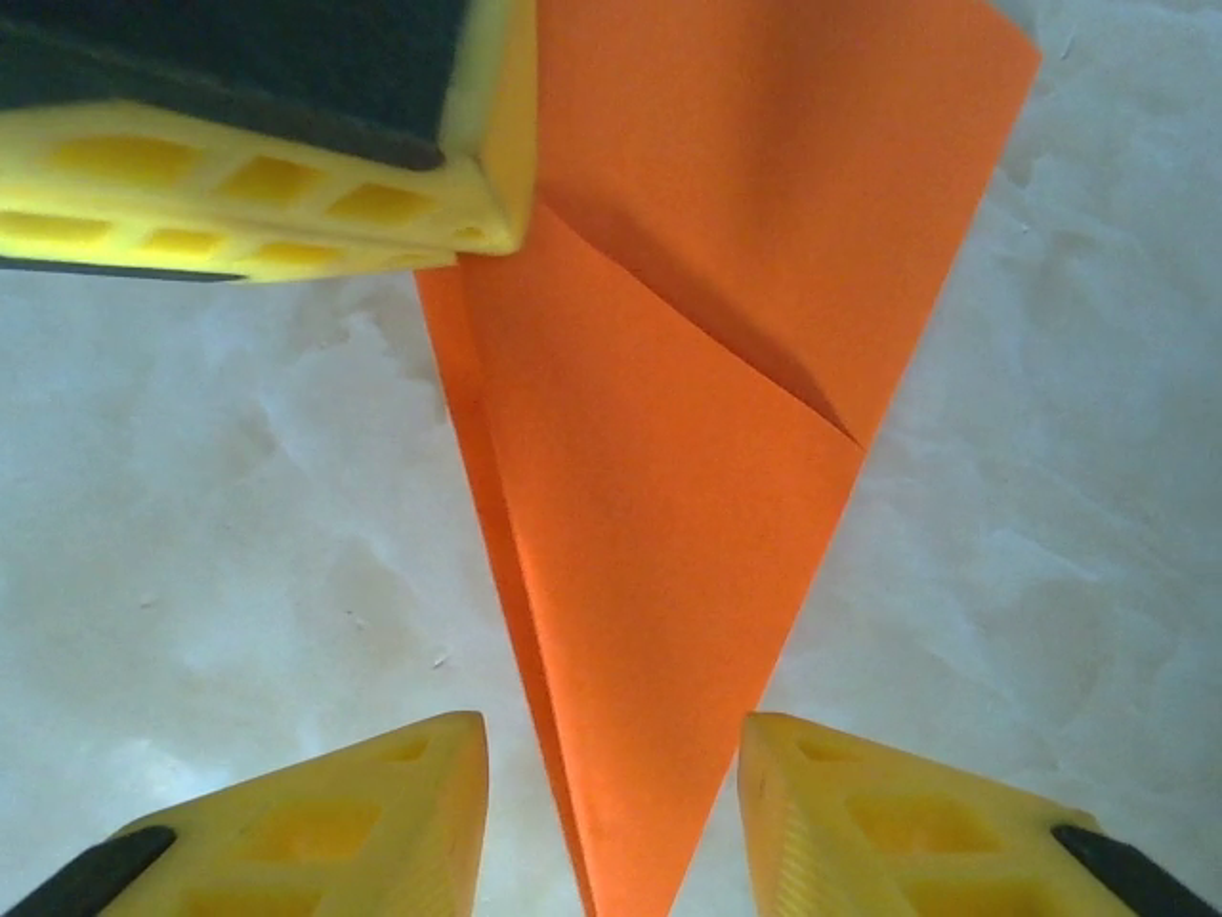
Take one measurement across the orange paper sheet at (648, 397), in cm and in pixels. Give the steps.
Actual size ~ 9.1 cm
Endpoints: (425, 300), (850, 486)
Size in pixels = sqrt((850 - 425)**2 + (486 - 300)**2) = 464 px
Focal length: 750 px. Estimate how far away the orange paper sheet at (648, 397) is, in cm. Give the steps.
Distance = focal length * actual size / size in pixels = 750 * 9.1 / 464 = 14.7 cm
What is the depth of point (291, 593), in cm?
14.2
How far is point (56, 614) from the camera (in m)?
0.143
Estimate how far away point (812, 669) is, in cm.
13.8
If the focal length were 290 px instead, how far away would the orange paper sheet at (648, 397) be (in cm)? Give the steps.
Distance = focal length * actual size / size in pixels = 290 * 9.1 / 464 = 5.7 cm
